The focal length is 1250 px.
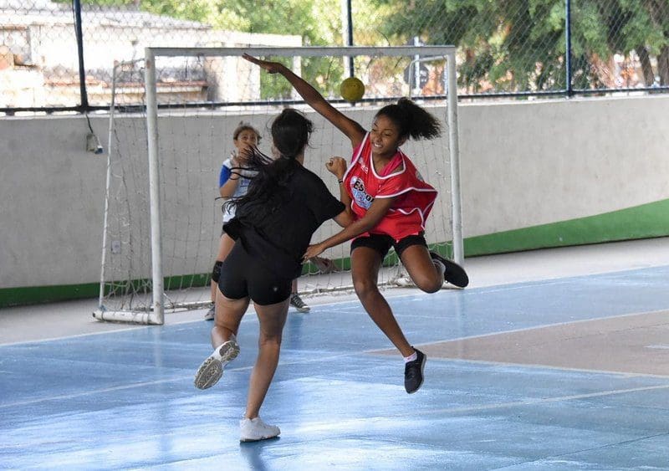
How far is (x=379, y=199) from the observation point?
7824 millimetres

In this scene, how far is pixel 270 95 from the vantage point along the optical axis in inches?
620

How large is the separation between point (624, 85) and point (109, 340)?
1097cm

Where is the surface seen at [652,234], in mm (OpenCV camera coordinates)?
(4980, -13, 19531)

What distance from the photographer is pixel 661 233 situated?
1962cm

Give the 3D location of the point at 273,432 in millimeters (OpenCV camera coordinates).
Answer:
(-340, 1101, 6988)

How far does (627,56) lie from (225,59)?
7.22 metres

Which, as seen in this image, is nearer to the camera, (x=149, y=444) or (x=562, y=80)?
(x=149, y=444)

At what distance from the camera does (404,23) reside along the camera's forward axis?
59.0 feet

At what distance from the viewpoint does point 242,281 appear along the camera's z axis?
6.81m

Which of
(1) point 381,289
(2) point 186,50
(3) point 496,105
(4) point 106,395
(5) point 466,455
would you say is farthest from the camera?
(3) point 496,105

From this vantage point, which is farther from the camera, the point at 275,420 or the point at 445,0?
the point at 445,0

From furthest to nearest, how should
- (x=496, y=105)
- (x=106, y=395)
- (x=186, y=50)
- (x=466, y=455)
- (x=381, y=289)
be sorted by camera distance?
(x=496, y=105)
(x=381, y=289)
(x=186, y=50)
(x=106, y=395)
(x=466, y=455)

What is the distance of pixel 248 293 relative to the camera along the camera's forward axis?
6855mm

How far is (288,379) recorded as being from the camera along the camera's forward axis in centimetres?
898

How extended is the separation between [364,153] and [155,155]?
14.5 feet

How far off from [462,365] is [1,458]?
3797 mm

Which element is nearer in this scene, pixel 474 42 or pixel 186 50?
pixel 186 50

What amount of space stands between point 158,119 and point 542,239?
643 centimetres

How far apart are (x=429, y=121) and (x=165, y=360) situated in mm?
3244

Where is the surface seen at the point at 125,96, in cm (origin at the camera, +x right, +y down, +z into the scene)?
(-243, -162, 1453)

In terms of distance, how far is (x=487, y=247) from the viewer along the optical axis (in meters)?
17.7

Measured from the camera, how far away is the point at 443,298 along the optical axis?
533 inches
